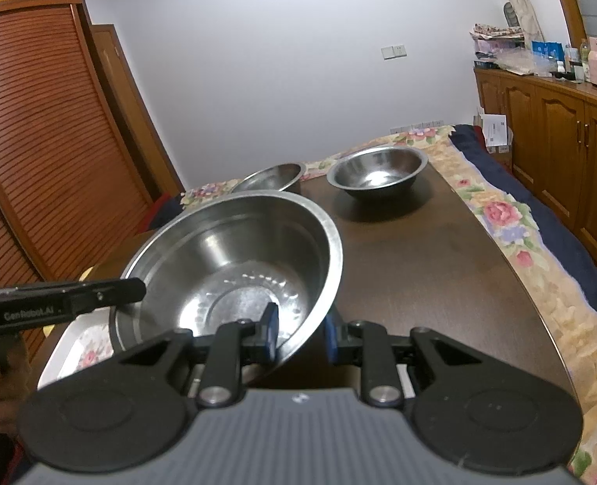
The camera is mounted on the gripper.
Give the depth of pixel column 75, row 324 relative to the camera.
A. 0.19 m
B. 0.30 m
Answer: B. 0.30 m
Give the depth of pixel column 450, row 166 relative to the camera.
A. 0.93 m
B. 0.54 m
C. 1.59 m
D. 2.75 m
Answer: A. 0.93 m
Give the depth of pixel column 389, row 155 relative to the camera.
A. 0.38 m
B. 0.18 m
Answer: A. 0.38 m
